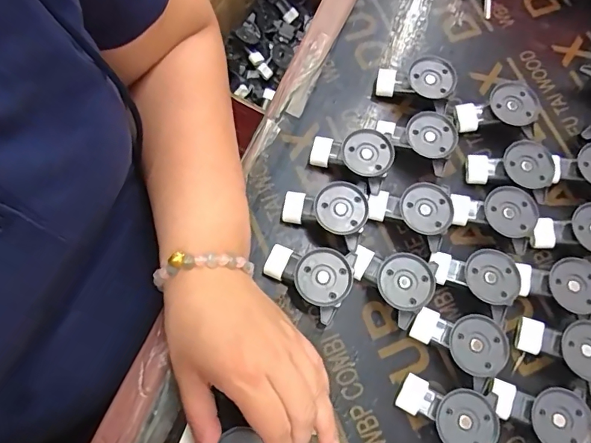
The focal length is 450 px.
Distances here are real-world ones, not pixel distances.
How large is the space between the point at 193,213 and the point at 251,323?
88mm

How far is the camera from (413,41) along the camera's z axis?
443 mm

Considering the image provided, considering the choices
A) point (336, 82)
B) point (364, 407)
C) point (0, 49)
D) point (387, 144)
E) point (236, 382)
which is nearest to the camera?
point (0, 49)

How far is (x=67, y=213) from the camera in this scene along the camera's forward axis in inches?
9.95

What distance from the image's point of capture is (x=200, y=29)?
37.8 centimetres

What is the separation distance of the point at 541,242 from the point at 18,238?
1.248ft

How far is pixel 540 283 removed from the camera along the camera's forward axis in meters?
0.366

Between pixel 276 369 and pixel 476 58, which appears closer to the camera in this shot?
pixel 276 369

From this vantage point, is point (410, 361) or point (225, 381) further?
point (410, 361)

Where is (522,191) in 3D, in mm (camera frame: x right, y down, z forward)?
(186, -24, 371)

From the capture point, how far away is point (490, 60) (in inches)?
17.37

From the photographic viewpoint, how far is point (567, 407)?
1.065 ft

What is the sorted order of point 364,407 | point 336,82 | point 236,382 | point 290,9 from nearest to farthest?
point 236,382, point 364,407, point 336,82, point 290,9

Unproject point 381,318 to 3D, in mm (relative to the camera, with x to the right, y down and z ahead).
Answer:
(69, 78, 361)

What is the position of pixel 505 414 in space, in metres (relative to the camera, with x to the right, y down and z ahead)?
(0.155, 0.142, 0.333)

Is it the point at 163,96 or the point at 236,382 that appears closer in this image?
the point at 236,382

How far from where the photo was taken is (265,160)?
39.3 cm

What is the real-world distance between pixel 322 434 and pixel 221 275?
126mm

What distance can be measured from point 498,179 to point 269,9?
549mm

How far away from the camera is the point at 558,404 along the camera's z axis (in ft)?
1.068

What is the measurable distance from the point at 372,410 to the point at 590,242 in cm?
22.5

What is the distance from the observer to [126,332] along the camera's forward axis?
0.356m

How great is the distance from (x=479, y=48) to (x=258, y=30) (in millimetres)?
436
